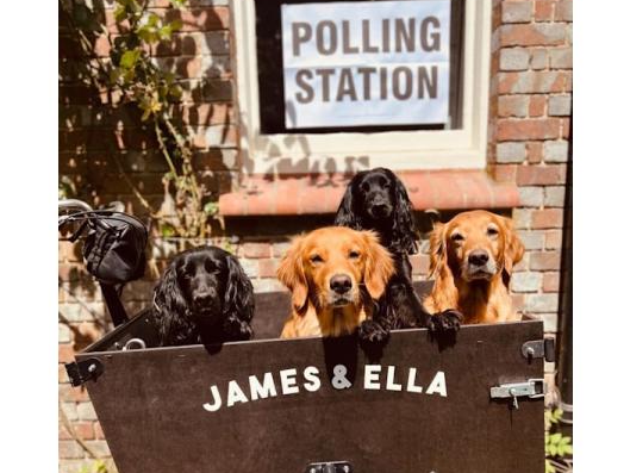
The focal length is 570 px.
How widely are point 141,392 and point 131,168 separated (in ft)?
5.59

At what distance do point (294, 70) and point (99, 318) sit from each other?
170 centimetres

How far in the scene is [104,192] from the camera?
299 cm

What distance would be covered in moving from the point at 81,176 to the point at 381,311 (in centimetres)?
198

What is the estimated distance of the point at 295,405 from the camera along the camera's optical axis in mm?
1544

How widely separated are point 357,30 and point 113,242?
1893mm

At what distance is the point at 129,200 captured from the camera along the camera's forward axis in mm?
2983

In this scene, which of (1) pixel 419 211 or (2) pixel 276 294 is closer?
(2) pixel 276 294

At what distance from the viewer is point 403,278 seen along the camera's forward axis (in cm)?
180

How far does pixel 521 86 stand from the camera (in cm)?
295

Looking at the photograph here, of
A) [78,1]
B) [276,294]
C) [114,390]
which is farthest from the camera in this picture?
[78,1]

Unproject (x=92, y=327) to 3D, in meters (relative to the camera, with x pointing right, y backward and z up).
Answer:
(-1.19, -3.05, -0.49)

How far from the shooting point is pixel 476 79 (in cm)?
318

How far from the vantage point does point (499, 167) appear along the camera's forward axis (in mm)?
3006

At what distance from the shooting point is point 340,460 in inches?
62.0

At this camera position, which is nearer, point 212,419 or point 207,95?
point 212,419

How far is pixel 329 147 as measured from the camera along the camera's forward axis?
3.21 m

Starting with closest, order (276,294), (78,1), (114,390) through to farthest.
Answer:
(114,390)
(276,294)
(78,1)

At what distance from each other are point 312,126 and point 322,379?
195 cm

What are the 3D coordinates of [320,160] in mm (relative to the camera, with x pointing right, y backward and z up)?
(33, -3158, 415)

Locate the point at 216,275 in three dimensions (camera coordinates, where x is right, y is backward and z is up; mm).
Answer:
(-294, -1703, -117)

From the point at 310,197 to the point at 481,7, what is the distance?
137 cm

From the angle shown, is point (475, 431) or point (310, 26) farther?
point (310, 26)
